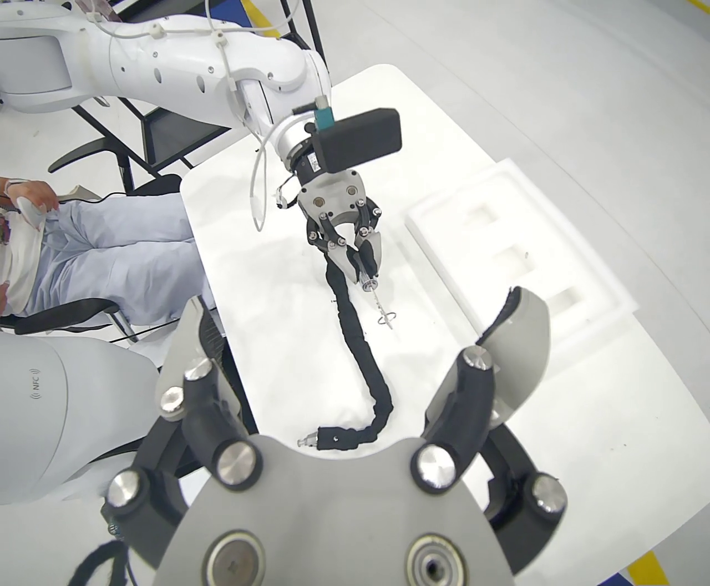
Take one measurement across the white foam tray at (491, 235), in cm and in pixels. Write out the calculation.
Real span ≈ 30.5 cm
Opposite edges: (460, 185), (578, 348)
Span in the image = √((578 − 460)² + (348 − 185)²) = 201 px
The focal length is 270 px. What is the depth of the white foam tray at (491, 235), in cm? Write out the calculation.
Depth = focal length × real span / span in the image = 270 × 30.5 / 201 = 41.0 cm
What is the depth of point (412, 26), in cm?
148.7
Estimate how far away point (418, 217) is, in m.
0.44
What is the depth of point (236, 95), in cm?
28.8
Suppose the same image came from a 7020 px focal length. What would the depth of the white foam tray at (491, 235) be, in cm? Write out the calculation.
Depth = focal length × real span / span in the image = 7020 × 30.5 / 201 = 1065.2 cm
